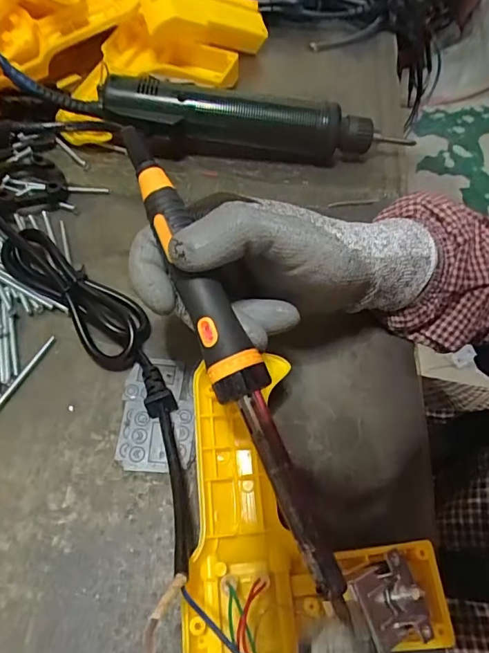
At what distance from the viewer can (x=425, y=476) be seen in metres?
0.269

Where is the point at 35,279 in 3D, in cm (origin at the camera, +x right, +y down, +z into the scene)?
(-13.5, -3.1, 30.4)

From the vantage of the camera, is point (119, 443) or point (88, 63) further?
point (88, 63)

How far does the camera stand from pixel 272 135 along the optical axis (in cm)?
37.2

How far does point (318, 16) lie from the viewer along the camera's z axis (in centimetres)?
49.4

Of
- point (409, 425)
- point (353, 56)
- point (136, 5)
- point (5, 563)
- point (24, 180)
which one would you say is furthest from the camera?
point (353, 56)

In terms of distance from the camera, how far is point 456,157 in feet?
4.786

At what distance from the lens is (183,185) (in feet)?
1.222

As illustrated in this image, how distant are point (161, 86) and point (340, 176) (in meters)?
0.160

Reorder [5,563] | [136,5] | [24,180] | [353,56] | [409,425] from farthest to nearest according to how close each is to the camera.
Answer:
1. [353,56]
2. [136,5]
3. [24,180]
4. [409,425]
5. [5,563]

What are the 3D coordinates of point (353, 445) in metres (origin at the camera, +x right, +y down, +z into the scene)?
(0.063, 0.069, 0.273)

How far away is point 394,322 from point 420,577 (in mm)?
146

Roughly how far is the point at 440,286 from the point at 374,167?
0.154 m

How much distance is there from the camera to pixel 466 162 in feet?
4.814

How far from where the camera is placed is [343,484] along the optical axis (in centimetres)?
26.1

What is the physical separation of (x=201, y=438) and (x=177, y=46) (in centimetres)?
37.7

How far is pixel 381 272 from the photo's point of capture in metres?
0.251

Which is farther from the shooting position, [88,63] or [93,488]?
[88,63]

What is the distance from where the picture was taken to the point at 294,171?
1.277 feet

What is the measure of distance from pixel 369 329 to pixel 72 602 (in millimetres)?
229

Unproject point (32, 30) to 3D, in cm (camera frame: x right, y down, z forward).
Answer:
(-19.3, -26.9, 42.7)

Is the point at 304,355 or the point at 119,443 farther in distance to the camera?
the point at 304,355

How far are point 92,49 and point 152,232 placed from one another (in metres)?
0.305
